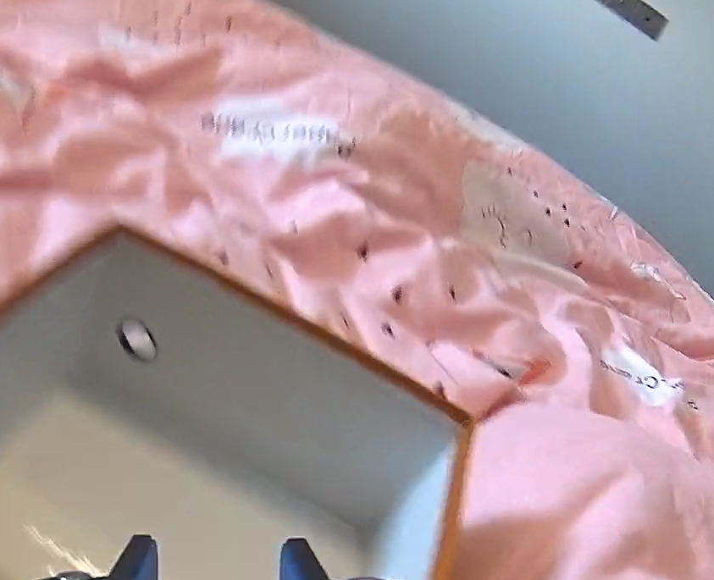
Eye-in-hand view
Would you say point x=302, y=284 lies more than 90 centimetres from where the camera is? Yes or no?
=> no
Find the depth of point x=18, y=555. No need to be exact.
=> 26 centimetres
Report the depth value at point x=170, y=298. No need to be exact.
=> 33 centimetres
